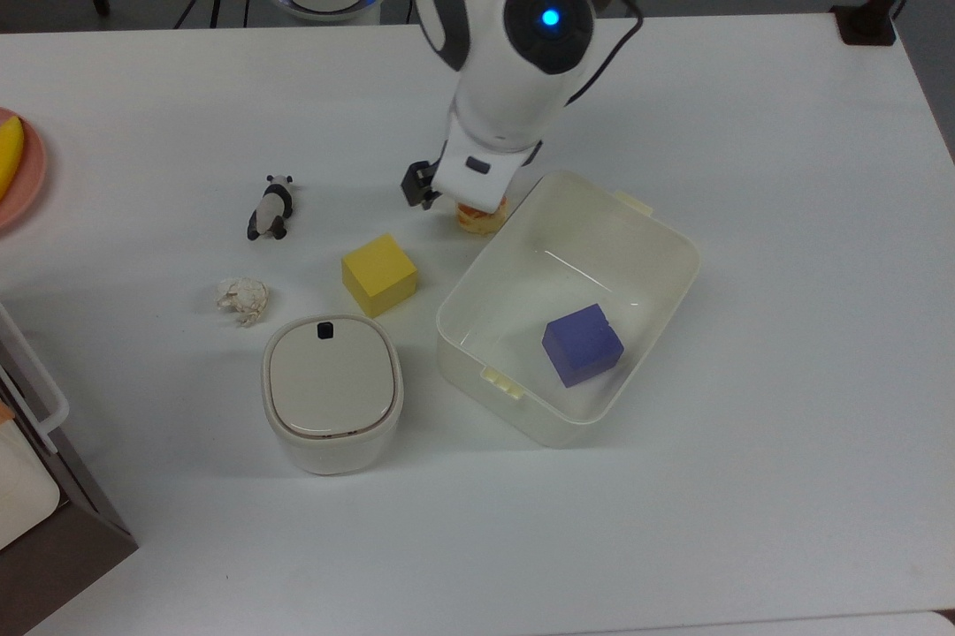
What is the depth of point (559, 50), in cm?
56.4
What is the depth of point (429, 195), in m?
0.843
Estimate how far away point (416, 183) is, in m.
0.801
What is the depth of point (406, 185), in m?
0.840
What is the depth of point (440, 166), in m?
0.694
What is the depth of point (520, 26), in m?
0.559
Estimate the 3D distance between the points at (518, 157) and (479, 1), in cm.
14.8
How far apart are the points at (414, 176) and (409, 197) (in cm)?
4.3
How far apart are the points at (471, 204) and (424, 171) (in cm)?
11.1
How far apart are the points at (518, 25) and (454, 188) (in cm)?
16.8
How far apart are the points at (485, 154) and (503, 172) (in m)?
0.023
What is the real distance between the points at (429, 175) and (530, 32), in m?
0.250
